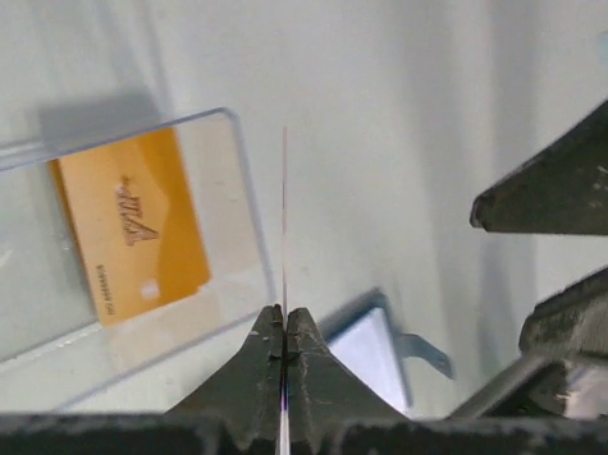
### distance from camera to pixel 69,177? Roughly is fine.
~10 inches

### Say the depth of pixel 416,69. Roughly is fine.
~16 inches

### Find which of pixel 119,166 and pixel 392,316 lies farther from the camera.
pixel 392,316

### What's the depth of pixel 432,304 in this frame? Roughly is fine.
~17 inches

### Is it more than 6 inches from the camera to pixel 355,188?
yep

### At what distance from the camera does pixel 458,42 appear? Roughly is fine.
~17 inches

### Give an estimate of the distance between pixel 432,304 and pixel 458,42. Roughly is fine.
~8 inches

